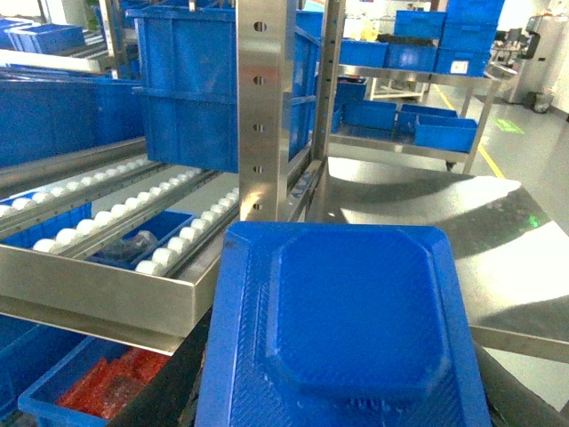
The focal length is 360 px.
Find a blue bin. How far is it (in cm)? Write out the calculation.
Location: (308, 349)
Endpoints: (211, 324), (467, 324)
Size in pixels = 467 - 211 = 256 px
Actual size ≈ 4.6 cm
Distance from the camera = focal length · actual size / size in pixels = 360 · 4.6 / 256 = 6.5 cm
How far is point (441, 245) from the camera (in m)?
0.070
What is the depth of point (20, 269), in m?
0.407
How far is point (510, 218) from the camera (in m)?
0.822
